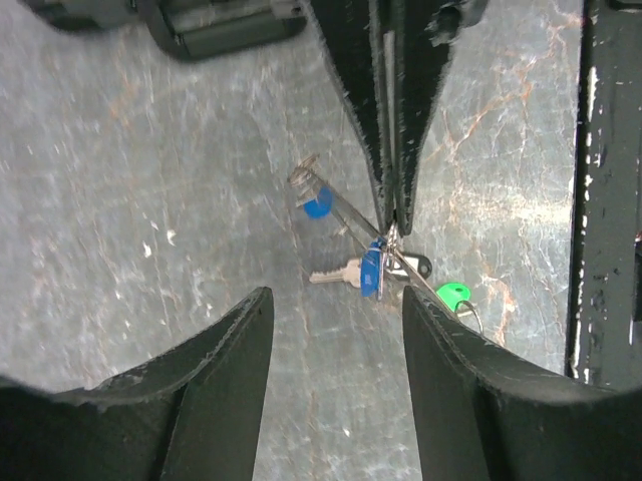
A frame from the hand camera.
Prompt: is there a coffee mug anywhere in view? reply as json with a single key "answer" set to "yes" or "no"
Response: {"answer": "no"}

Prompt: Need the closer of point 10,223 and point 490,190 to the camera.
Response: Point 490,190 sits closer.

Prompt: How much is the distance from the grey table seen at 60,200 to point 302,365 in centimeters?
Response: Just about 26.6 cm.

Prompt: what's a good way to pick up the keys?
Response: pinch them by the ring

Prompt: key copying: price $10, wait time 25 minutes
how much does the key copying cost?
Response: $10

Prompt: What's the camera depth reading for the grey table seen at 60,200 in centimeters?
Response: Approximately 40.4 cm.

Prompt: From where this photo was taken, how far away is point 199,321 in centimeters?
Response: 36.9 cm or so.

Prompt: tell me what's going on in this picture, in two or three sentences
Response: a bunch of keys with blue and green coloured parts sits on a grey, marbled surface. a black tool with long jaws reaches down to the keys from the top. two dark gripper fingers show at the bottom, and a black strip runs along the right side.

